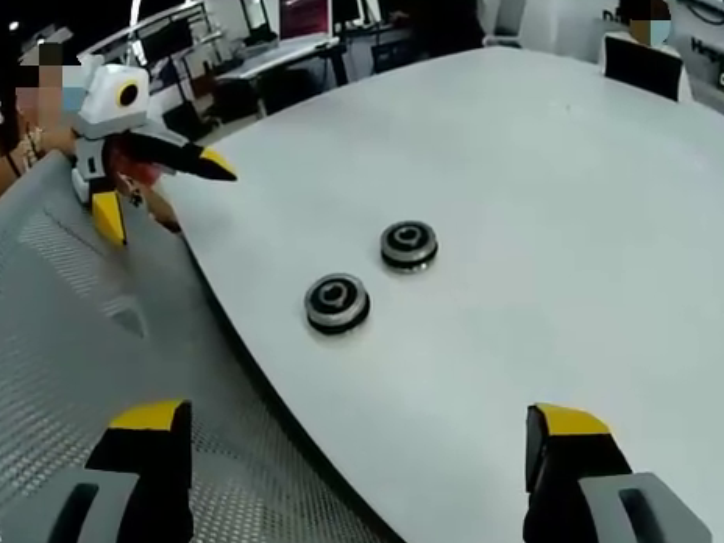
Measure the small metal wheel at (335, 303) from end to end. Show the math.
Actual size ≈ 4.2 cm
Endpoints: (306, 311), (366, 296)
Size in pixels = √((366 - 306)² + (311 - 296)²) = 62 px
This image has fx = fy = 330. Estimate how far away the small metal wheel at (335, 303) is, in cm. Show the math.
Depth = focal length × actual size / size in pixels = 330 × 4.2 / 62 = 22.4 cm
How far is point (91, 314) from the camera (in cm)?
16.5
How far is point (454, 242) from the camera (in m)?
0.261
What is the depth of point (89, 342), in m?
0.147
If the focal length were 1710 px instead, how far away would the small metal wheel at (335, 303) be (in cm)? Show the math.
Depth = focal length × actual size / size in pixels = 1710 × 4.2 / 62 = 115.8 cm
